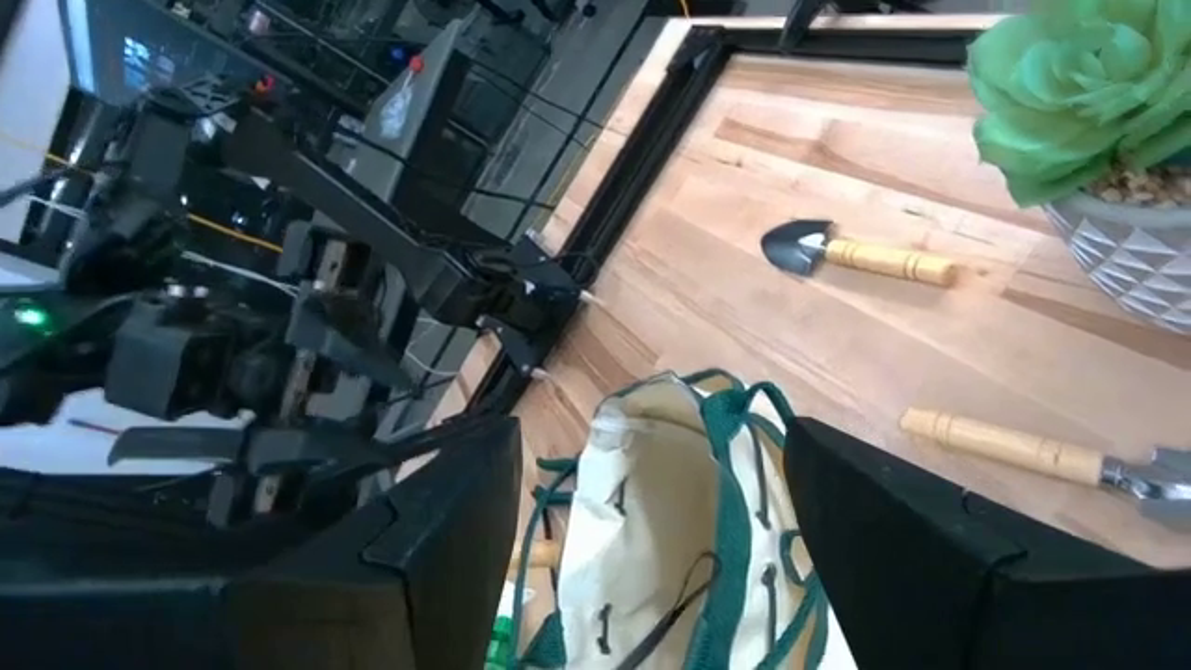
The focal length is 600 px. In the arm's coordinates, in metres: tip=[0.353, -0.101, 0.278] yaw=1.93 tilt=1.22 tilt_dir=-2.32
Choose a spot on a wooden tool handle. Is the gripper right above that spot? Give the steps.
Wooden tool handle: at (1069, 462)
Going straight down, the gripper lands at: (1148, 633)
Error right in the picture ≈ 0.004 m
Error up in the picture ≈ 0.073 m
Picture right, in the arm's axes = (cos(yaw), sin(yaw)) = (cos(1.93), sin(1.93)) = (-0.352, 0.936)
Picture up, in the arm's axes = (-sin(yaw), cos(yaw)) = (-0.936, -0.352)
Move = error right × picture right + error up × picture up = 0.004 × (-0.352, 0.936) + 0.073 × (-0.936, -0.352) = (-0.070, -0.022) m
Target = tip + move = (0.353, -0.101) + (-0.070, -0.022) = (0.283, -0.123) m
Length of the move = √((-0.070)² + (-0.022)²) = 0.073 m
Lined up (within 0.02 m)? 0.073 ≥ 0.02, so no
